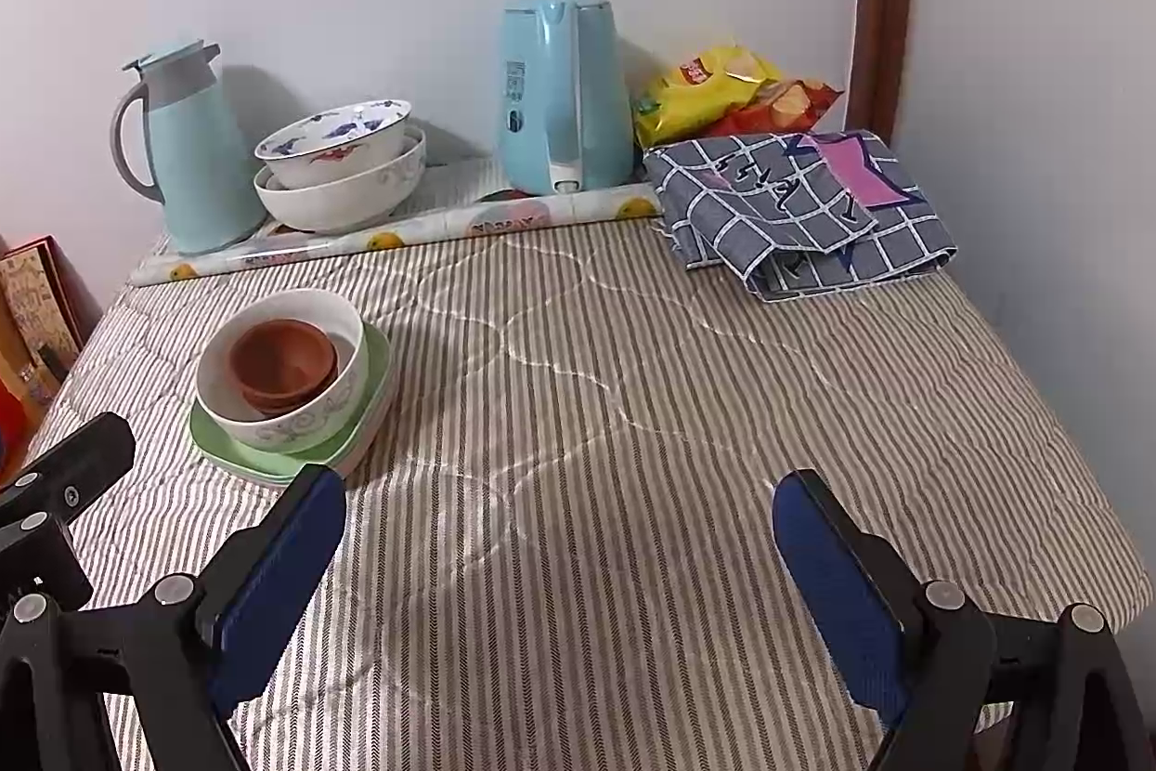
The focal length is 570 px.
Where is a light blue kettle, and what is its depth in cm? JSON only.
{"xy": [566, 109], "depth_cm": 47.1}
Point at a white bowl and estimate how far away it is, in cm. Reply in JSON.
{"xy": [324, 414], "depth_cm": 31.2}
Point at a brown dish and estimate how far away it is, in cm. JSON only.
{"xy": [282, 359], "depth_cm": 35.7}
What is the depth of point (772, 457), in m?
0.34
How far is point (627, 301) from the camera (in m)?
0.46
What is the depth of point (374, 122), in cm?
62.8
